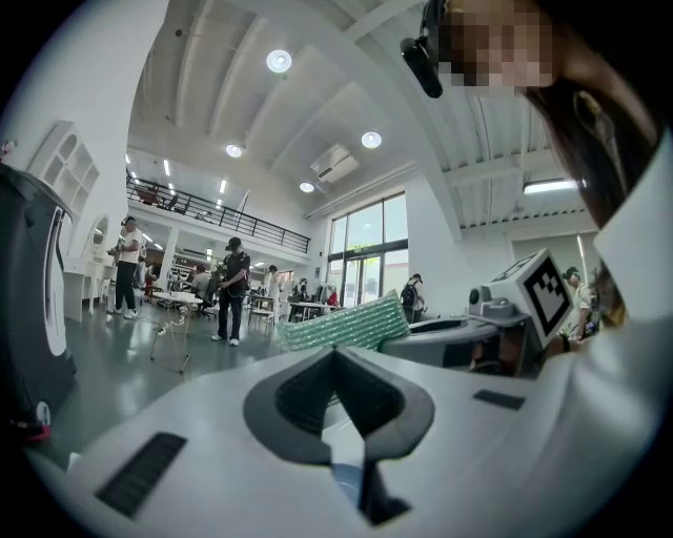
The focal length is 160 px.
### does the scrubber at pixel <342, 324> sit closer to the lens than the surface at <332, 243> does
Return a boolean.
True

